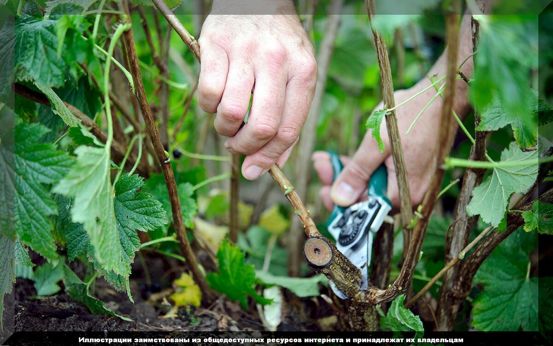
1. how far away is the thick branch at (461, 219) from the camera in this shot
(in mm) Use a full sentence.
The picture puts the thick branch at (461, 219) at a depth of 439 mm.
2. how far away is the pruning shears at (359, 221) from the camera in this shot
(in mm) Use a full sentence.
The picture puts the pruning shears at (359, 221) at a depth of 469 mm.
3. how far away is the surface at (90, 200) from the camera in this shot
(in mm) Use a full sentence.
The picture puts the surface at (90, 200) at a depth of 313 mm.
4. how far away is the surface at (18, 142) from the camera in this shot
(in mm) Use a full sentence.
The picture puts the surface at (18, 142) at a depth of 334 mm.
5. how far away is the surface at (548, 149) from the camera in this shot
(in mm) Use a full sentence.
The picture puts the surface at (548, 149) at a depth of 389 mm.
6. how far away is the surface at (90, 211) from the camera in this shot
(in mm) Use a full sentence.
The picture puts the surface at (90, 211) at a depth of 311 mm.
